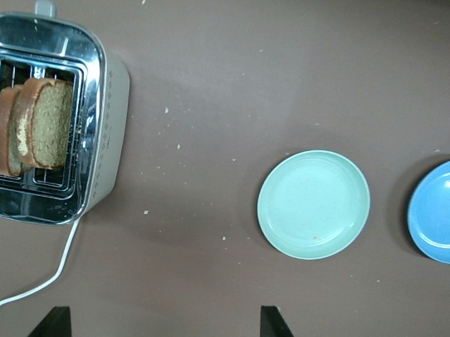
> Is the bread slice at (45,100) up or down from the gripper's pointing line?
Go up.
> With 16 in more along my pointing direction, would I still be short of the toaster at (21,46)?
No.
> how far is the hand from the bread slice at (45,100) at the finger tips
About 289 mm.
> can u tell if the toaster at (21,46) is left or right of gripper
I'd say left.
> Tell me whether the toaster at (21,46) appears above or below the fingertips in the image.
In the image, the toaster at (21,46) is above the fingertips.
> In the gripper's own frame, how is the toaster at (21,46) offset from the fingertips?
Move 179 mm to the left, 208 mm up and 217 mm forward.
